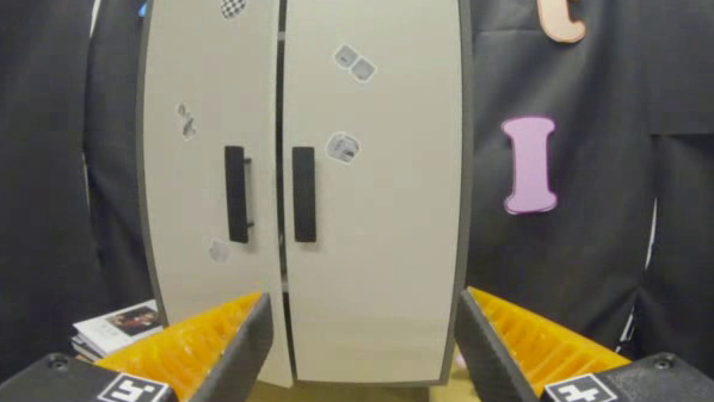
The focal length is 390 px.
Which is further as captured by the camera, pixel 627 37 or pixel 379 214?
pixel 627 37

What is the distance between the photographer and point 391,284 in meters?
0.570

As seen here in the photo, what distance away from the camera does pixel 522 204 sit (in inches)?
42.18

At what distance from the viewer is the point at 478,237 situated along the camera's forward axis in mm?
1106

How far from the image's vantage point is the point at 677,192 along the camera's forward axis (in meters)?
0.898

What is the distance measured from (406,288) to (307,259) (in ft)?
0.513

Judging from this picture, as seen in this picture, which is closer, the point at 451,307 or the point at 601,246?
the point at 451,307

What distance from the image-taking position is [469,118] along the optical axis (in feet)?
1.687

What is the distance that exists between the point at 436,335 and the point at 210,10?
689mm

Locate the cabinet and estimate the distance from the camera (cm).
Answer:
(365, 189), 52.9 cm

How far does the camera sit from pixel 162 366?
0.094 m

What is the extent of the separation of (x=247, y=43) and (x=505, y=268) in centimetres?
100.3

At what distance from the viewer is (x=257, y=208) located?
549 mm

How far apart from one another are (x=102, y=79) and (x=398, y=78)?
1074 millimetres

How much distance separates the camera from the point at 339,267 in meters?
0.562

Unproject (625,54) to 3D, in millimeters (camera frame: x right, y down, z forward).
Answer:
(872, -500, 940)

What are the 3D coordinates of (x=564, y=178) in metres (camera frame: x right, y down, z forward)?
(0.622, -0.060, 1.045)

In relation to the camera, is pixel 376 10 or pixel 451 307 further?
pixel 451 307
